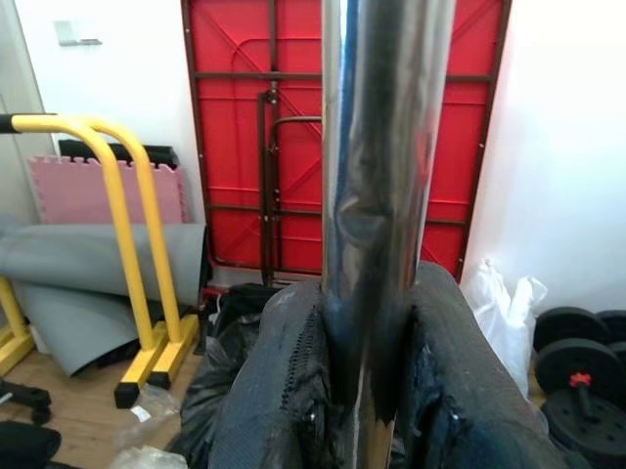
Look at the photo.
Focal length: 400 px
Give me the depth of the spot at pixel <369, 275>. 6.7 centimeters
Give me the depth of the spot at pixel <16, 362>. 122.2 centimeters
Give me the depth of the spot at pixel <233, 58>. 112.4 centimeters
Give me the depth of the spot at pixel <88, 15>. 122.0 centimeters
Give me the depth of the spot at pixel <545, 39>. 103.4 centimeters
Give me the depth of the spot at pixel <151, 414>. 101.2 centimeters
